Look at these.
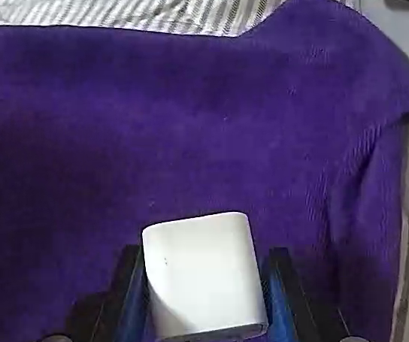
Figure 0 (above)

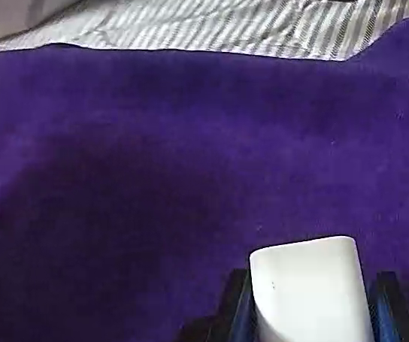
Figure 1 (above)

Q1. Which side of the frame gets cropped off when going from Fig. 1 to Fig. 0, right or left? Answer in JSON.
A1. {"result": "left"}

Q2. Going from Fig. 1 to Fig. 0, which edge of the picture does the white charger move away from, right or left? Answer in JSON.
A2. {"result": "right"}

